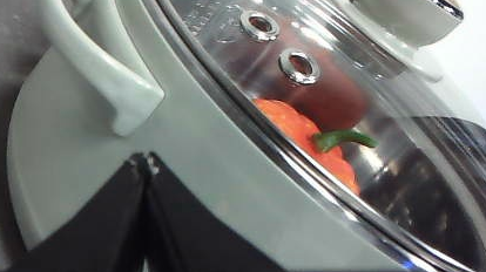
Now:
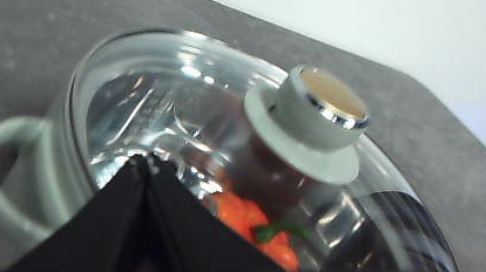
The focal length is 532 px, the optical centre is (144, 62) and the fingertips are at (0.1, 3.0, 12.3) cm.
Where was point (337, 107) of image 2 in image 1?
out of view
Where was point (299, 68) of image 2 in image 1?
out of view
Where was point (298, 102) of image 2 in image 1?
out of view
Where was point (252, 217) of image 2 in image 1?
[310, 128]
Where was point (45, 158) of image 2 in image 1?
[110, 14]
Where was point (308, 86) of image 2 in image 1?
out of view
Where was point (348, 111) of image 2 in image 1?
out of view
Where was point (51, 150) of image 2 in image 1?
[118, 9]
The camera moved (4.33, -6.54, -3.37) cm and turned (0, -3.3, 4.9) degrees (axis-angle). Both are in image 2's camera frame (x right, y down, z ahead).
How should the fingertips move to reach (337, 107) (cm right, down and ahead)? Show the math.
In image 1: out of view, so can't triangulate
Estimated depth ≈ 26.2 cm
Right of the camera = (x − centre x) × depth / focal length = (337 − 144) × 26.2 / 532 = 9.5 cm
Down from the camera = (y − centre y) × depth / focal length = (107 − 62) × 26.2 / 532 = 2.2 cm
From the fingertips = (right, down, depth) − fingertips = (9.5, 2.2, 26.2) − (0.1, 3.0, 12.3) = (9.4, -0.8, 13.9) cm
Is that point where the fingertips would close? no
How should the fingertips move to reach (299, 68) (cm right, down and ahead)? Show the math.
In image 1: out of view, so can't triangulate
Estimated depth ≈ 28.2 cm
Right of the camera = (x − centre x) × depth / focal length = (299 − 144) × 28.2 / 532 = 8.2 cm
Down from the camera = (y − centre y) × depth / focal length = (68 − 62) × 28.2 / 532 = 0.3 cm
From the fingertips = (right, down, depth) − fingertips = (8.2, 0.3, 28.2) − (0.1, 3.0, 12.3) = (8.1, -2.7, 15.9) cm
Is that point where the fingertips would close? no
